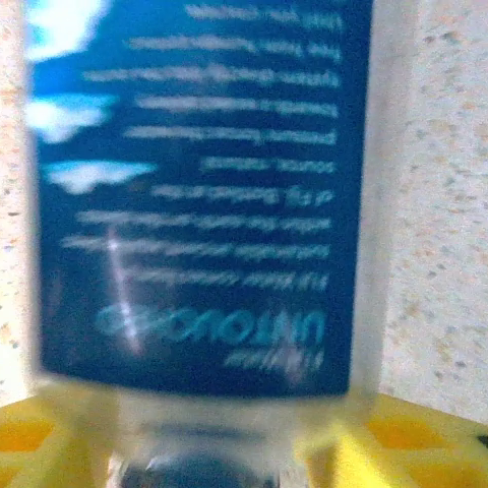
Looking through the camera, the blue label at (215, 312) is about 5.4cm away.
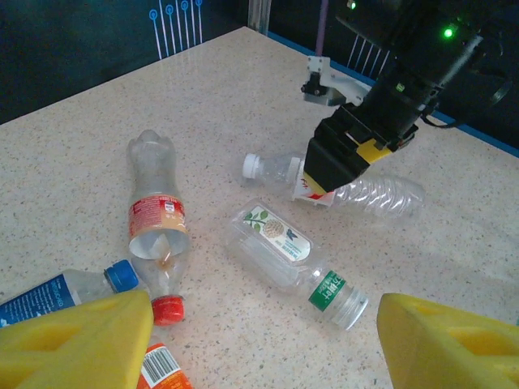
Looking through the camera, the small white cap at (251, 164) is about 41.1cm away.
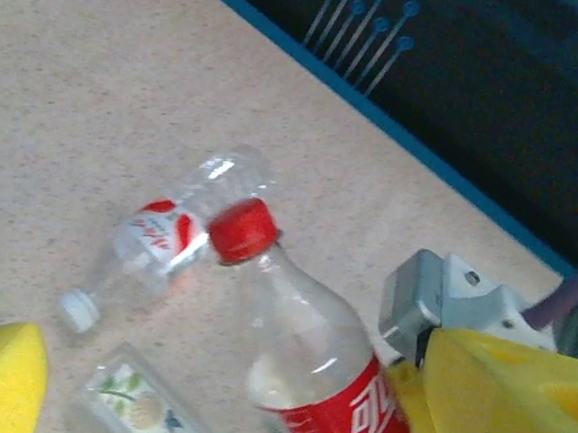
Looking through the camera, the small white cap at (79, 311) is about 37.4cm away.
